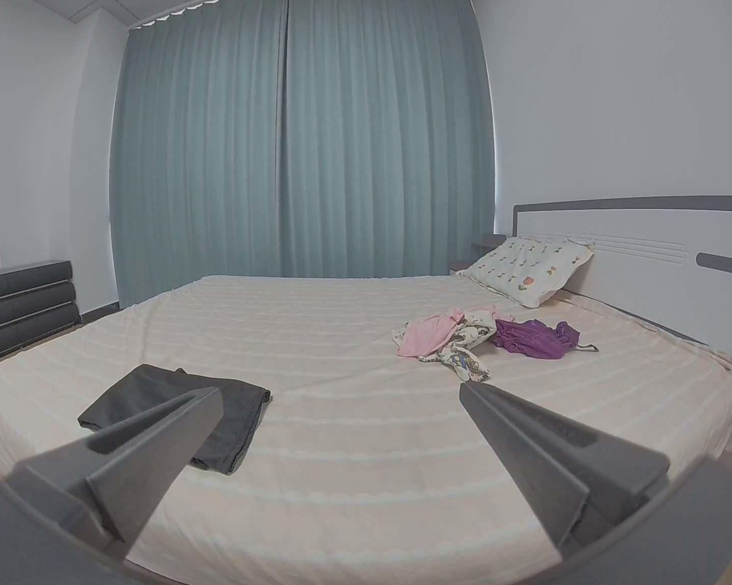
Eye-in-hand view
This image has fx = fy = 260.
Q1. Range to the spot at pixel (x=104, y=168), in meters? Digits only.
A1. 1.468

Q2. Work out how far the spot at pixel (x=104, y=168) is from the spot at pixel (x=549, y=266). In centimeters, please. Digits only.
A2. 329.9

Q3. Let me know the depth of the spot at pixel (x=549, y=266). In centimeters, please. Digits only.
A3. 104.8

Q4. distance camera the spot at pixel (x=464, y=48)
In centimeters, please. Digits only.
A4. 150.4

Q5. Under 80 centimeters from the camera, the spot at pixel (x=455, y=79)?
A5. No.

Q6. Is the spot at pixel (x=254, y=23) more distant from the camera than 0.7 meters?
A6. Yes.

